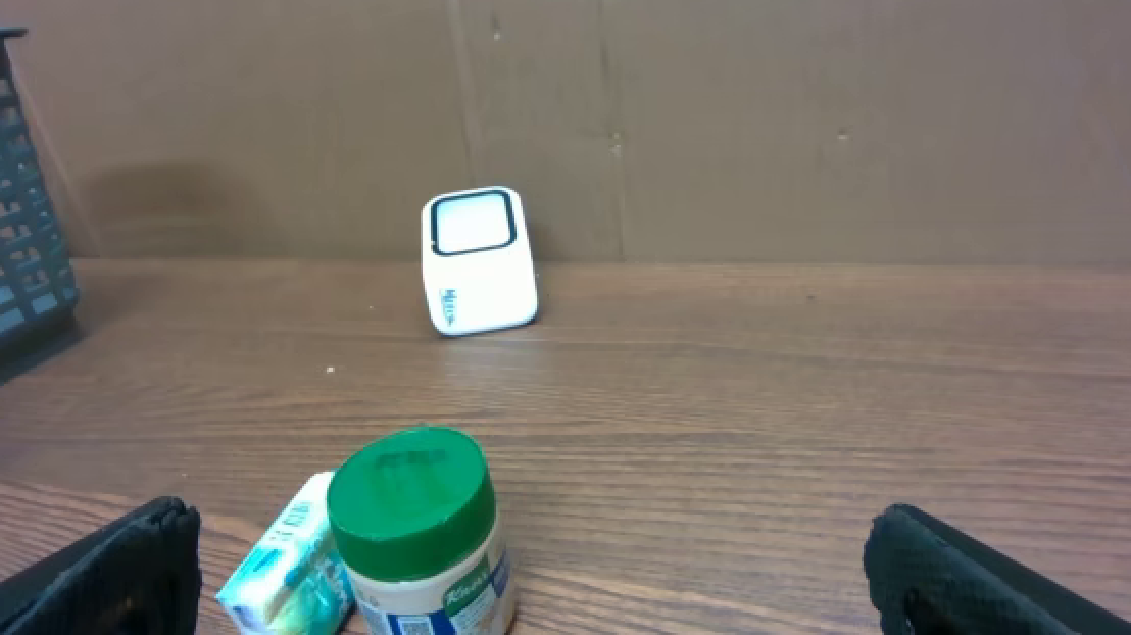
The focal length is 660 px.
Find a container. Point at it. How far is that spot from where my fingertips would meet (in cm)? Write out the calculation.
Where the fingertips would meet: at (551, 536), depth ≈ 9.5 cm
Container: at (411, 493), depth ≈ 26.0 cm
Forward = object depth - fingertip depth = 26.0 - 9.5 = 16.5 cm
Right of the fingertips ≈ -5.6 cm
Down from the fingertips ≈ 4.4 cm
Straight-line distance = sqrt(forward^2 + right^2 + down^2) = sqrt(16.5^2 + (-5.6)^2 + 4.4^2) = 18.0 cm
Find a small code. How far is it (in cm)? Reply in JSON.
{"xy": [376, 621], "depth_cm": 26.2}
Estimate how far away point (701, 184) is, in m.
0.600
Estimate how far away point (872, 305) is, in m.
0.514
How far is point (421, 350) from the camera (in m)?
0.540
